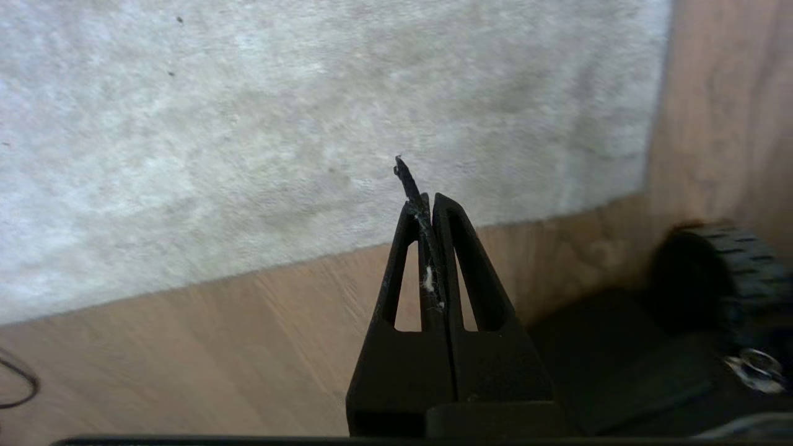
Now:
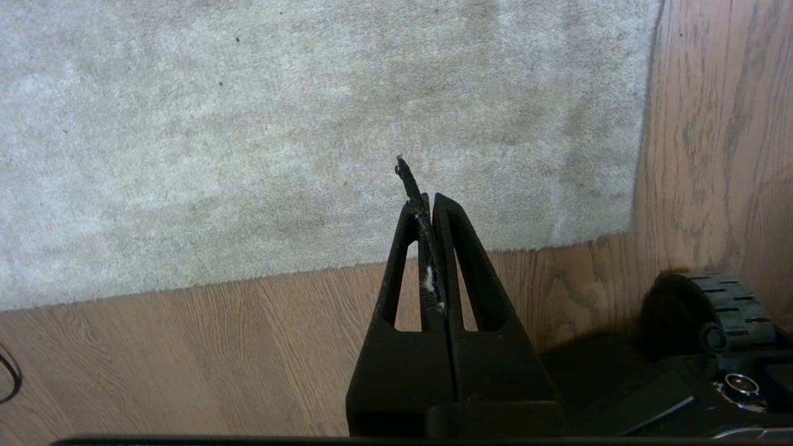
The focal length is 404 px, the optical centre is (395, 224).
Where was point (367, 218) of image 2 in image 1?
[358, 203]
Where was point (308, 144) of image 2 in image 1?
[284, 132]
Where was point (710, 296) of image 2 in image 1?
[726, 258]
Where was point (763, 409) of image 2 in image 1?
[781, 385]
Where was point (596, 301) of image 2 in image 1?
[604, 259]
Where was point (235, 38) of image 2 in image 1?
[177, 18]
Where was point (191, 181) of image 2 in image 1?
[161, 183]
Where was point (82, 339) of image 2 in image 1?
[87, 342]
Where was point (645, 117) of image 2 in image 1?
[663, 66]
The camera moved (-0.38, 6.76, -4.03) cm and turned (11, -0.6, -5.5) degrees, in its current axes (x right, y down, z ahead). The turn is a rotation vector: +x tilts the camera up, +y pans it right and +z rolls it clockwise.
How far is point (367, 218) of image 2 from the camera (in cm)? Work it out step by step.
Same point in image 1: (358, 203)
Lens distortion: small
Without the rotation = (358, 203) rotated by (-11, 0.6, 5.5) degrees = (360, 278)
Disparity in y = 278 - 218 = 60 px
Pixels from centre = 278 - 224 = 54 px
Depth = (focal length · move down - pixels from centre · move ahead) / disparity = (404 · 6.76 - 54 · (-4.03)) / 60 = (2731.04 - (-217.62)) / 60 = 2948.66 / 60 = 49.1 cm
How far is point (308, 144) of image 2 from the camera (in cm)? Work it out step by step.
Same point in image 1: (284, 132)
Lens distortion: small
Without the rotation = (284, 132) rotated by (-11, 0.6, 5.5) degrees = (297, 201)
Disparity in y = 201 - 144 = 57 px
Pixels from centre = 201 - 224 = -23 px
Depth = (focal length · move down - pixels from centre · move ahead) / disparity = (404 · 6.76 - (-23) · (-4.03)) / 57 = (2731.04 - 92.69) / 57 = 2638.35 / 57 = 46.3 cm
